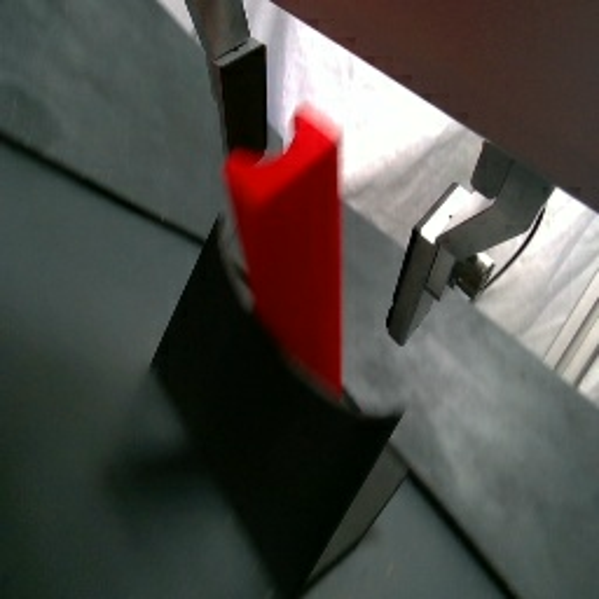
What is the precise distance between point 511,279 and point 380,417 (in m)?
0.491

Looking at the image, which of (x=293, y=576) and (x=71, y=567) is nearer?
(x=71, y=567)

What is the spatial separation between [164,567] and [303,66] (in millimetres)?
777

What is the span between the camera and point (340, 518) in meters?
0.141

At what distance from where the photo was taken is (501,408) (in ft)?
1.238

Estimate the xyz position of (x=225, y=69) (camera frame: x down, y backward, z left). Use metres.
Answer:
(-0.067, -0.140, 0.026)

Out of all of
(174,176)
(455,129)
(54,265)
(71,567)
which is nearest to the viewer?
(71,567)

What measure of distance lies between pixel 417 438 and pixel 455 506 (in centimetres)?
5.4

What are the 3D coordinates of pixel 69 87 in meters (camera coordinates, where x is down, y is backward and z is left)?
(-0.149, -0.336, 0.207)

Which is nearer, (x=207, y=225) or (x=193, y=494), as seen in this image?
(x=193, y=494)

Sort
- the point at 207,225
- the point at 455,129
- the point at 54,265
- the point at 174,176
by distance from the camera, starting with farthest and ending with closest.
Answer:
the point at 455,129 > the point at 207,225 > the point at 174,176 > the point at 54,265

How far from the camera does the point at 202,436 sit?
7.09 inches

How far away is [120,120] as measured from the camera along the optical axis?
14.86 inches

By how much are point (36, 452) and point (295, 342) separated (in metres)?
0.107

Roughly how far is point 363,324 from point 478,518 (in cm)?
18.7

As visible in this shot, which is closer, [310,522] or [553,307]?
[310,522]

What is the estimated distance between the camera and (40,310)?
0.178 meters

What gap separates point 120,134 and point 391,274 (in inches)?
13.48

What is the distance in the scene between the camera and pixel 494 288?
54.0 centimetres

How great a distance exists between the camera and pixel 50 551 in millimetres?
104

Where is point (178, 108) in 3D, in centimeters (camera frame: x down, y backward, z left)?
(-17.8, -44.8, 13.9)

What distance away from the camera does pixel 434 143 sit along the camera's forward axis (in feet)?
1.941

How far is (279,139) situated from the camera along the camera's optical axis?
25.57 inches
